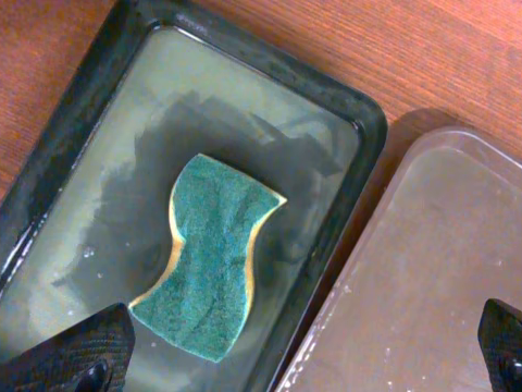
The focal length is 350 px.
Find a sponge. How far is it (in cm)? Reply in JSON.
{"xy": [193, 308], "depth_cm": 21.7}
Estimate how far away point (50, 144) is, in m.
0.226
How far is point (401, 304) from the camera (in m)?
0.271
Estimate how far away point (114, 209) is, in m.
0.242
